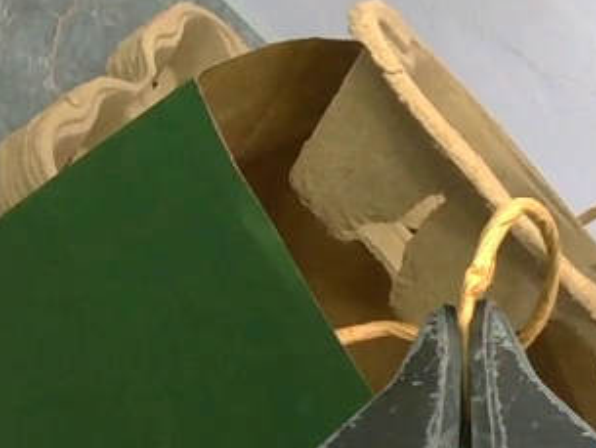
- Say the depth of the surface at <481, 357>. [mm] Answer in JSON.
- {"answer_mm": 114}
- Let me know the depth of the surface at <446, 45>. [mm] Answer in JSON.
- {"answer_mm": 804}
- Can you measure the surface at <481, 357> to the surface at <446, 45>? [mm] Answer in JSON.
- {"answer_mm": 725}
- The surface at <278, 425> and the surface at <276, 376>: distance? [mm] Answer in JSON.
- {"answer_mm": 13}
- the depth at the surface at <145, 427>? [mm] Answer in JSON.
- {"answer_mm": 242}
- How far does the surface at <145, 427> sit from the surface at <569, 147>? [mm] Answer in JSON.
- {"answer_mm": 709}
